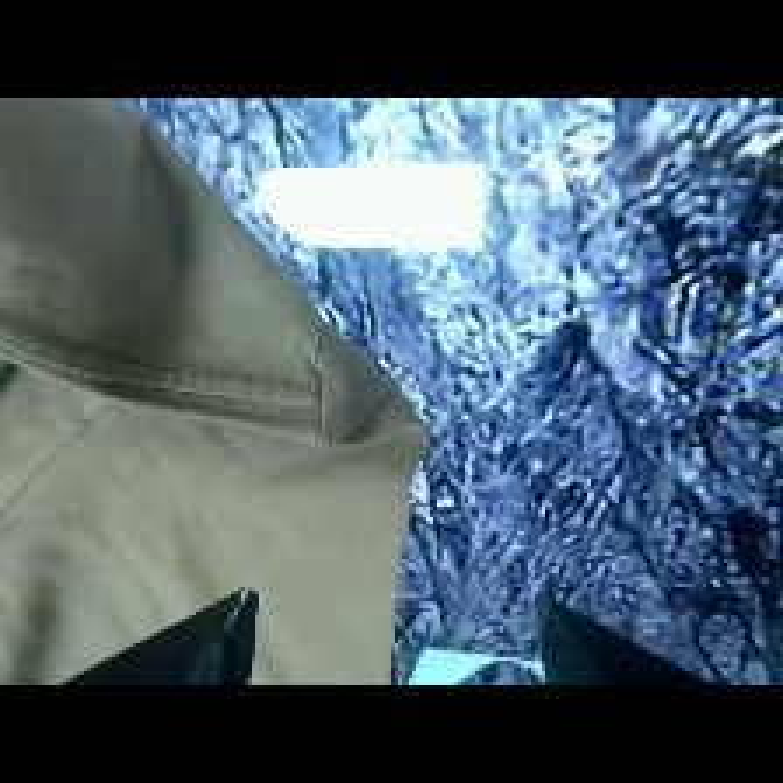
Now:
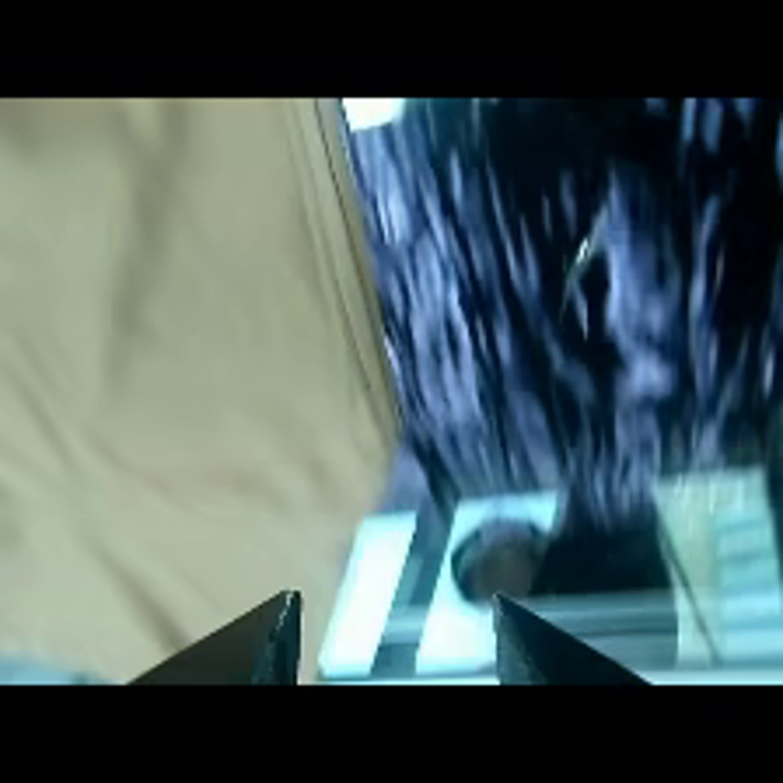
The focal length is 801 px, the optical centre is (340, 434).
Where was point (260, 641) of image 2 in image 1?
on the gripper
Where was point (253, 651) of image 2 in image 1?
on the gripper
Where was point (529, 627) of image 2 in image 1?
on the gripper
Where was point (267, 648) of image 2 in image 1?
on the gripper
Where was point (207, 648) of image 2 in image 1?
on the gripper
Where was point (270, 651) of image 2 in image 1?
on the gripper
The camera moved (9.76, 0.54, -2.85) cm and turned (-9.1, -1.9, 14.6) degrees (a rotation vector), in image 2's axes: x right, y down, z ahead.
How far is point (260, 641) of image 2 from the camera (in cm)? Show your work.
Match in image 1: it moves with the camera, so can't triangulate
Depth by eye ≈ 13.4 cm
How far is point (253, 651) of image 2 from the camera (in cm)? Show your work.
Match in image 1: it moves with the camera, so can't triangulate
Depth by eye ≈ 13.0 cm
